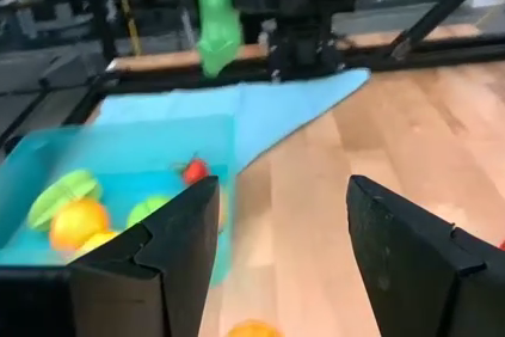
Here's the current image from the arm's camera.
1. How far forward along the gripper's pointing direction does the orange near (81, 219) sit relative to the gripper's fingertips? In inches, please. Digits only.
8.3
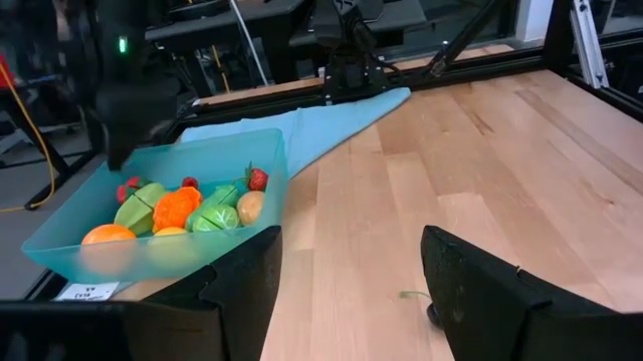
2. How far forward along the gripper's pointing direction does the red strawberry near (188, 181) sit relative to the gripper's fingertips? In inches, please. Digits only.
13.0
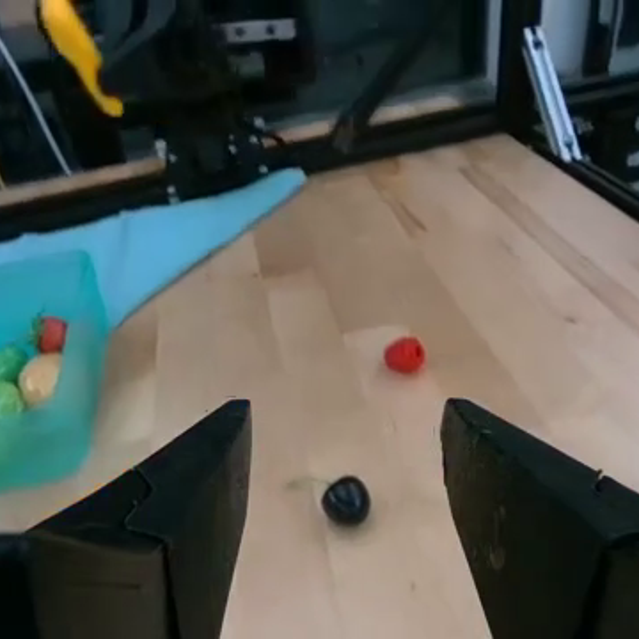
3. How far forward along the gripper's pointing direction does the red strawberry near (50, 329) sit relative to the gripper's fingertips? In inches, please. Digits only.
12.1
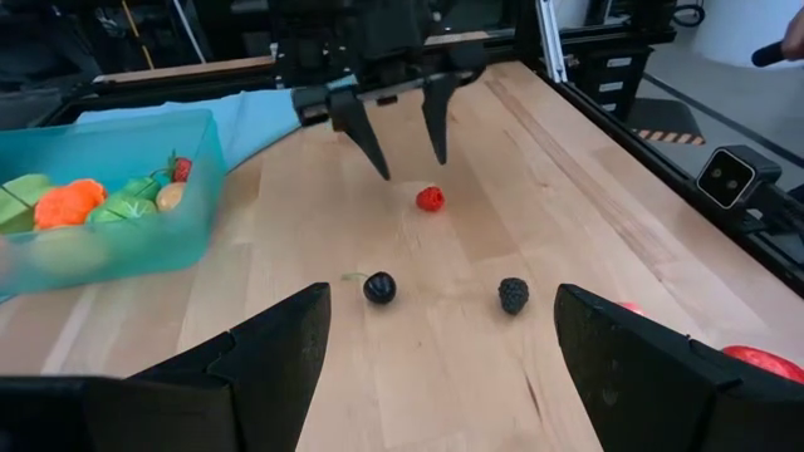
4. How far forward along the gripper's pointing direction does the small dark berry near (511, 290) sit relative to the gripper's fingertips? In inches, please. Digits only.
6.6
